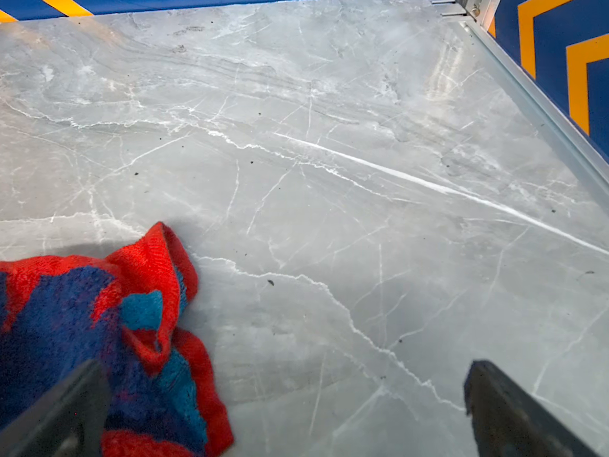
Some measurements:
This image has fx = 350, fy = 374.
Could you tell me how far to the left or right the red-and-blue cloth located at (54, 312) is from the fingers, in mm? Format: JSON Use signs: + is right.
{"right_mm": -105}

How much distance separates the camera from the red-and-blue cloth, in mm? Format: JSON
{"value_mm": 153}

